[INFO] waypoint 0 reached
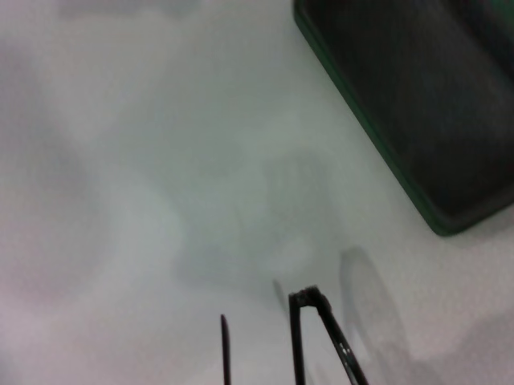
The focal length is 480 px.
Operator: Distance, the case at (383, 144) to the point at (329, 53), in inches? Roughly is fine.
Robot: Approximately 2 inches
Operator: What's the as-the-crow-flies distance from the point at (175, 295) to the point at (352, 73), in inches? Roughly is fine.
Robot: Approximately 6 inches
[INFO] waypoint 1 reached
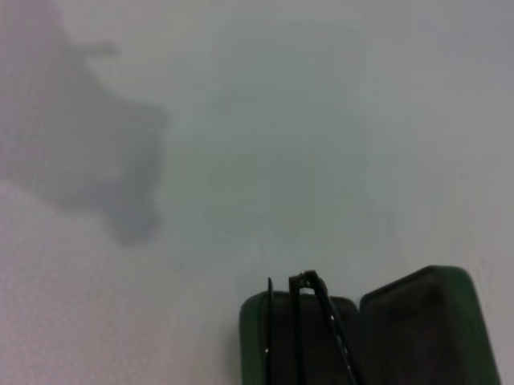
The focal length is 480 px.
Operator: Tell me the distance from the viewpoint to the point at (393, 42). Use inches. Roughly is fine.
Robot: Approximately 14 inches
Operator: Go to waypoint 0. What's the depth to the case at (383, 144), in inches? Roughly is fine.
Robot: Approximately 10 inches
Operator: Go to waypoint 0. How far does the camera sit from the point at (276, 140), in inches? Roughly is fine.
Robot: Approximately 11 inches
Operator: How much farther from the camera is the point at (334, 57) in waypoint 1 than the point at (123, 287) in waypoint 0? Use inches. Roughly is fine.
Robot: 3 inches
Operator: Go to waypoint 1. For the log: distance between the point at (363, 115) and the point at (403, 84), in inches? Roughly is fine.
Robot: Approximately 2 inches
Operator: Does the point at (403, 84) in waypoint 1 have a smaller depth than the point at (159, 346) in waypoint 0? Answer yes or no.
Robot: No
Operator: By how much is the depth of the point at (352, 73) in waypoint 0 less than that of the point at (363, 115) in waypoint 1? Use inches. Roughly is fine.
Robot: 2 inches
